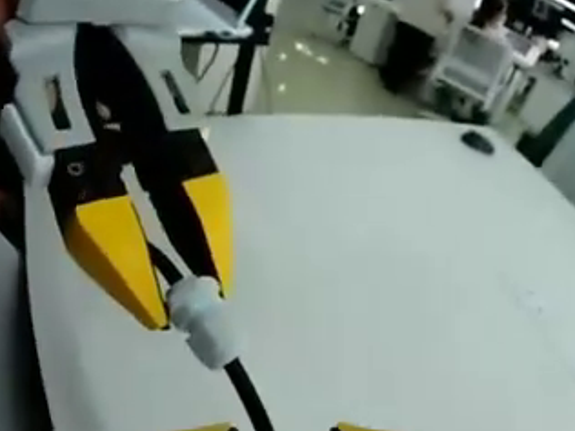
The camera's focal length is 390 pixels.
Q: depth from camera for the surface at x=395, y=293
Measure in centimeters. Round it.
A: Close to 42 centimeters.
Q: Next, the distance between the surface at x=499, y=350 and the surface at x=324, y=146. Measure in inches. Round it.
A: The distance is about 16 inches.
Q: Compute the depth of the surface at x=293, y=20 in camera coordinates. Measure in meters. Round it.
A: Its depth is about 4.38 meters.
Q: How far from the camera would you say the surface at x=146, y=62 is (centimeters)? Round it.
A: About 15 centimeters.
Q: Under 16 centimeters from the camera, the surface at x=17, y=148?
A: Yes.
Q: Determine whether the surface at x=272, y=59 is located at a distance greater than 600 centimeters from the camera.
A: No.
